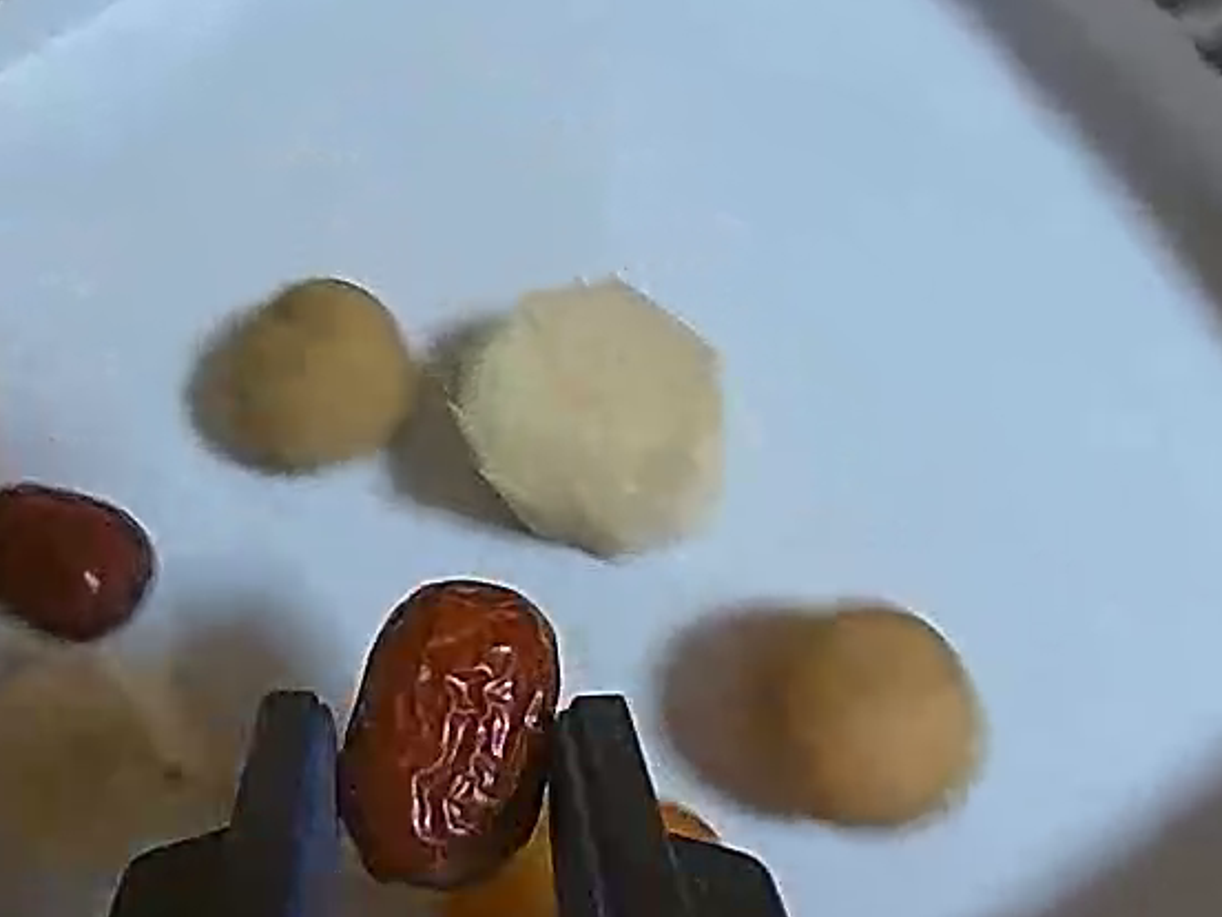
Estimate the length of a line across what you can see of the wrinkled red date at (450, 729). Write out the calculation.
Real size ≈ 2.8 cm
Edges: (420, 887), (479, 580)
Size in pixels = √((479 - 420)² + (887 - 580)²) = 313 px
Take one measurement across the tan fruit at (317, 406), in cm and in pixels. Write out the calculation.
Real size ≈ 2.4 cm
Edges: (255, 307), (351, 461)
Size in pixels = √((351 - 255)² + (461 - 307)²) = 181 px
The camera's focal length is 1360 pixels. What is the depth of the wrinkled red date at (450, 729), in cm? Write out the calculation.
Depth = focal length × real size / size in pixels = 1360 × 2.8 / 313 = 12.2 cm
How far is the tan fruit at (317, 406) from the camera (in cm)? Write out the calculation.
Depth = focal length × real size / size in pixels = 1360 × 2.4 / 181 = 18.0 cm
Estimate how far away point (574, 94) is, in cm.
20.7
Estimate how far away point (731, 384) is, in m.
0.184
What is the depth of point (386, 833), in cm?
11.3
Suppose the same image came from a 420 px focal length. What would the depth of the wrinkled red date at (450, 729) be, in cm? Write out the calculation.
Depth = focal length × real size / size in pixels = 420 × 2.8 / 313 = 3.8 cm
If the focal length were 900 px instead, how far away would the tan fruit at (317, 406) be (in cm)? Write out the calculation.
Depth = focal length × real size / size in pixels = 900 × 2.4 / 181 = 11.9 cm
